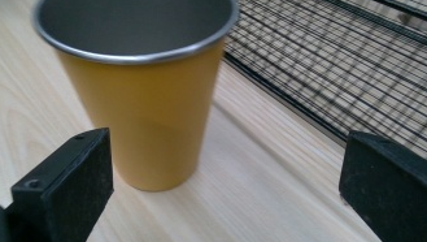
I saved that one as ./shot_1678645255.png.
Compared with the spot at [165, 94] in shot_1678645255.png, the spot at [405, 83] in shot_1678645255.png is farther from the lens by 16.8 cm.
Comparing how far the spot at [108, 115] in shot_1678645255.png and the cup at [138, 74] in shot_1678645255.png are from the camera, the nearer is the cup at [138, 74] in shot_1678645255.png.
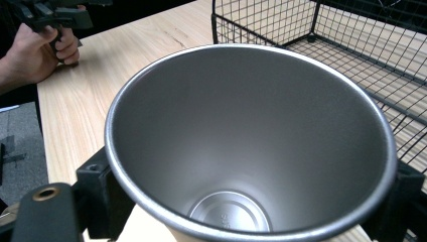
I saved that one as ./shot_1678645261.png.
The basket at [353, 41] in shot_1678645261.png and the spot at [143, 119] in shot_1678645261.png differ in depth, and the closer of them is the spot at [143, 119] in shot_1678645261.png.
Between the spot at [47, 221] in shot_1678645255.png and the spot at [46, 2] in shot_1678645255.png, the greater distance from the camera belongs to the spot at [46, 2] in shot_1678645255.png.
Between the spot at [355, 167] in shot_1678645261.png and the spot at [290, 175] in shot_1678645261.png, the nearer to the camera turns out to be the spot at [355, 167] in shot_1678645261.png.
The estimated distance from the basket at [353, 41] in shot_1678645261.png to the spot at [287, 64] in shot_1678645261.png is 37.8 cm.
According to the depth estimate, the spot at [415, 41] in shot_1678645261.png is 35.9 cm from the camera.
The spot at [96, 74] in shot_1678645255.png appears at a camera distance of 10.1 cm.
